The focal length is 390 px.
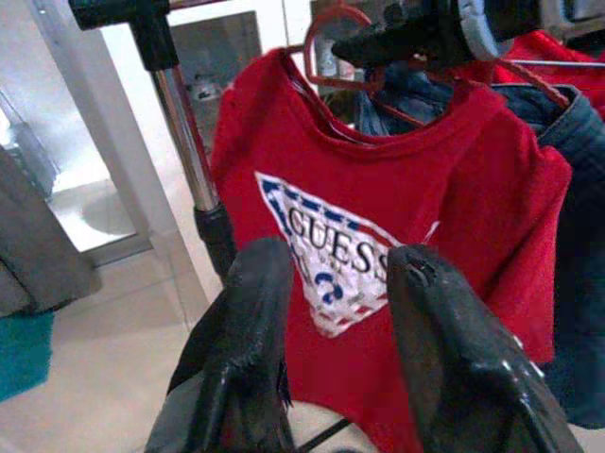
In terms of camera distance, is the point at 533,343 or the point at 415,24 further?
the point at 533,343

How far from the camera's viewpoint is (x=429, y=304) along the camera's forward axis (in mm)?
72

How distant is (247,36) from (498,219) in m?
0.701

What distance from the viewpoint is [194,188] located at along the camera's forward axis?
0.316 metres

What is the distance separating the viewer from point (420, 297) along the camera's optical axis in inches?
2.96

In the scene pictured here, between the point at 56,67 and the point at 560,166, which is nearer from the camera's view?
the point at 560,166

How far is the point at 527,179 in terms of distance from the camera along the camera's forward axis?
270 mm

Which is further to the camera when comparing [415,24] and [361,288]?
[361,288]

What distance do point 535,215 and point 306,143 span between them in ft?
0.673

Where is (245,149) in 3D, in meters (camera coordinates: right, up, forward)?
(-0.067, 0.085, 0.426)

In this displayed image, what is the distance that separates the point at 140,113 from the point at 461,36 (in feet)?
2.312

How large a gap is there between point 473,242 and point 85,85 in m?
1.103

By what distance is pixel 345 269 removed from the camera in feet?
1.456

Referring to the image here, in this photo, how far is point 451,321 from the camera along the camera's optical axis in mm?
66

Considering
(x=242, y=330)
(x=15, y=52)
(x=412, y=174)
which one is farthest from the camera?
(x=15, y=52)

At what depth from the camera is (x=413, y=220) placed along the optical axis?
13.52 inches

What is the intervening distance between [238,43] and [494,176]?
0.709 meters

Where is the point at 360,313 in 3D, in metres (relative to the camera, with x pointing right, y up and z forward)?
(0.068, -0.109, 0.486)

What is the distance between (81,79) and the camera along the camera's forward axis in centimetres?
102.9

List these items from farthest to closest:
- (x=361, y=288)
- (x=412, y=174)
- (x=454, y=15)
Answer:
(x=361, y=288) > (x=412, y=174) > (x=454, y=15)

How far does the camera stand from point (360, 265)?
0.426 m

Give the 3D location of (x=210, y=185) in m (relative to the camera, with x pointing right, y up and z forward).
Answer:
(-0.079, 0.034, 0.317)

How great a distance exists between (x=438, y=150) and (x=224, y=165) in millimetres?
252
